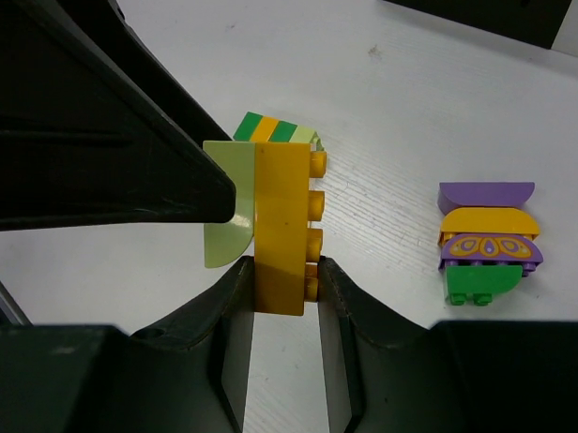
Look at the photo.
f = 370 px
Is the lime green lego at (x=229, y=241) located more distant from the camera compared to pixel (x=423, y=186)? True or false?
Answer: False.
Estimate the distance from the camera to pixel (x=433, y=299). Answer in cm. Roughly is fine.
Answer: 28
Please report the distance between the lens and pixel (x=321, y=64). Answer in cm. Roughly is fine.
Answer: 40
What's the camera depth reading for the orange-yellow lego at (x=279, y=225) in cm? Roughly is fine.
Answer: 13
Tell me the distance from the viewpoint to pixel (x=475, y=155). Answer in cm. Roughly is fine.
Answer: 31
I'd like to know the distance between pixel (x=78, y=294) and the orange-yellow lego at (x=279, y=225). Answer in cm. Roughly is fine.
Answer: 34
